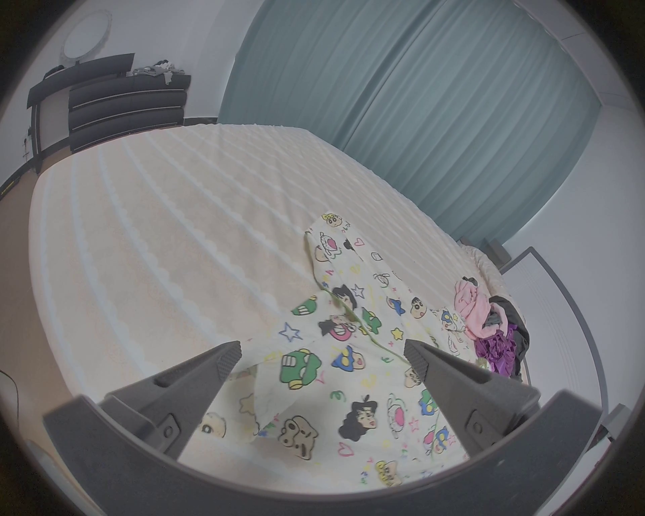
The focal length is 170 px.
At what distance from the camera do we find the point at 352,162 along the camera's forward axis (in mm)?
986

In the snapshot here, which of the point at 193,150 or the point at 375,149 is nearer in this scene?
the point at 193,150

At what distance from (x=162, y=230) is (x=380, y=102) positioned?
5.182ft

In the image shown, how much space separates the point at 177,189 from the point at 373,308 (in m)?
0.413

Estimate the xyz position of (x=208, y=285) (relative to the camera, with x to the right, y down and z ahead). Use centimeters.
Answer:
(-14.2, 3.3, 19.2)

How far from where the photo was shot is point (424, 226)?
0.835 m

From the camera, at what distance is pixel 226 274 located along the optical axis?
0.699ft

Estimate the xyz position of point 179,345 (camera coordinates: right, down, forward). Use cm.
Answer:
(-14.6, 8.9, 13.6)

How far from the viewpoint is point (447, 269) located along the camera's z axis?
61.8cm

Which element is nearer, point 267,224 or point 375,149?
point 267,224

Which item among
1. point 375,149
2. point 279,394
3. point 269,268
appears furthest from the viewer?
point 375,149

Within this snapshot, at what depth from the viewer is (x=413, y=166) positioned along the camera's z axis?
3.959 feet

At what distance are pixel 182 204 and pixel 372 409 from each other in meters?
0.414

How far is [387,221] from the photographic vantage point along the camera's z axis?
60.5 centimetres

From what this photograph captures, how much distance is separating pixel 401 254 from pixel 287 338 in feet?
1.366

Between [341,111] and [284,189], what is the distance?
51.16 inches

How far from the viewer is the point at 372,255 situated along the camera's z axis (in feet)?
1.229

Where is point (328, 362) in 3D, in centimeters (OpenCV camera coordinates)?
(0.8, 12.2, 18.6)

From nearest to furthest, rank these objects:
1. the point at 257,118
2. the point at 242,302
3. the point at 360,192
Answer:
the point at 242,302 < the point at 360,192 < the point at 257,118

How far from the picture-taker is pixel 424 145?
1084 millimetres

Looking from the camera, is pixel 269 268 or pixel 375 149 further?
pixel 375 149

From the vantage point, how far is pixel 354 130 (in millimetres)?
1217

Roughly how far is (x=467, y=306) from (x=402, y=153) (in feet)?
4.119
